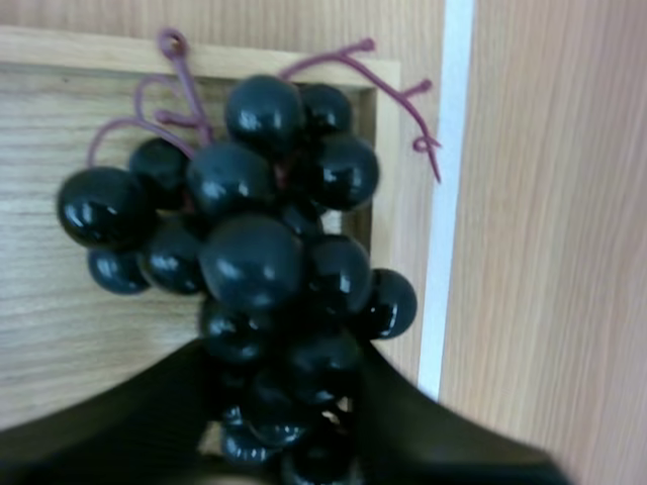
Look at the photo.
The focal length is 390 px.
The breadth of the grapes is about 0.021 meters.
When the tray and the grapes are compared by camera distance, the farther is the tray.
